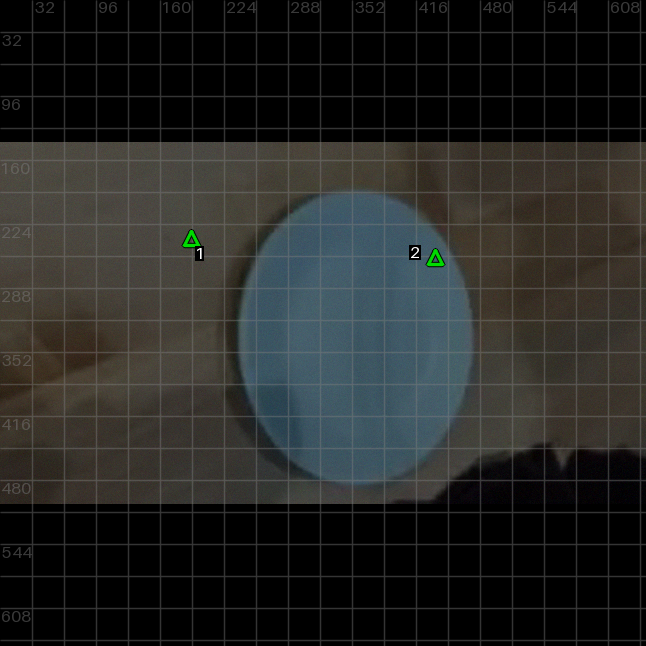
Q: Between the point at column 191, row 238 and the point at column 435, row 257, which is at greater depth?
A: the point at column 435, row 257
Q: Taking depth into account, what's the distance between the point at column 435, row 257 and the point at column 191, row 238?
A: 4.3 inches
